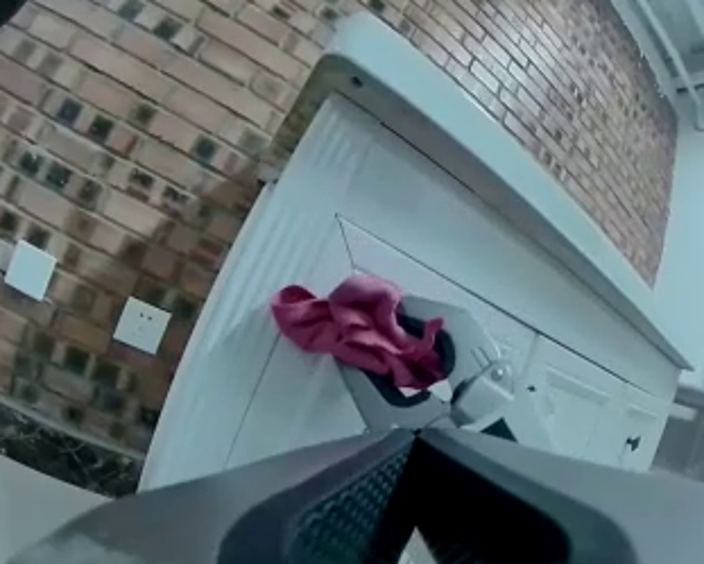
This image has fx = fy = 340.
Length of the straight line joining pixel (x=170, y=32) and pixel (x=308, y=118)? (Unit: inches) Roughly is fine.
24
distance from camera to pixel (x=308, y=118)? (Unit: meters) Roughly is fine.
0.26
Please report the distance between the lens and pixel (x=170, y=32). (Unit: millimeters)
572
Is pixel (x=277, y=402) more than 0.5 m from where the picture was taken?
No
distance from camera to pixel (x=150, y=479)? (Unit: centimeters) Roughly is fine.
24
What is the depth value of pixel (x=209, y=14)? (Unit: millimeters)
592
